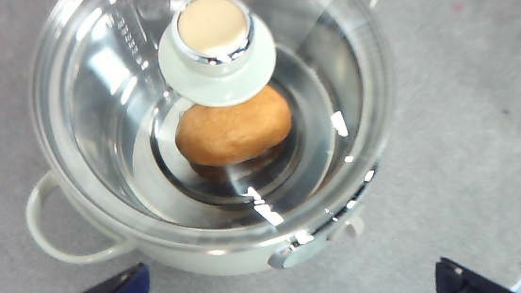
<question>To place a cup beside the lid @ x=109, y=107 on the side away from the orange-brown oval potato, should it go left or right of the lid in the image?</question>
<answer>left</answer>
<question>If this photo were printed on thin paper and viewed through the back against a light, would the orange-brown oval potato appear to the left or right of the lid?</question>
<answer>left</answer>
